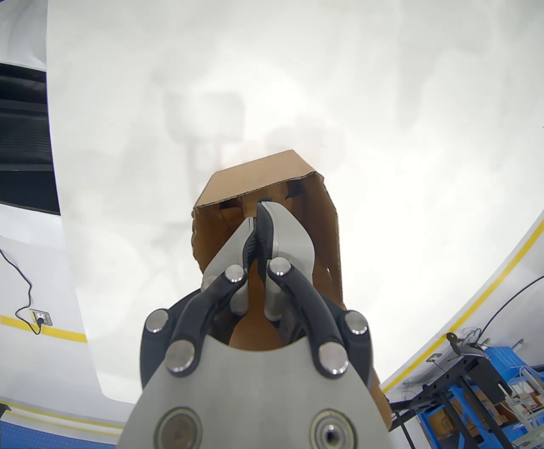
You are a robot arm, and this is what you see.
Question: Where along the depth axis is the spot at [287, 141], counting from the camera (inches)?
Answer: 8 in from the camera.

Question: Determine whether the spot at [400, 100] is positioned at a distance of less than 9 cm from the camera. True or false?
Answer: false

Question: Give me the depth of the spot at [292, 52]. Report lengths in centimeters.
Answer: It's about 16 cm away.

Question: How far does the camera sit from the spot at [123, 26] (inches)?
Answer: Estimated at 6 in.

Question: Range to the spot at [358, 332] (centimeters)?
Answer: Approximately 7 cm.

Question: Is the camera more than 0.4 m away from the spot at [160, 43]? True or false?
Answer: false

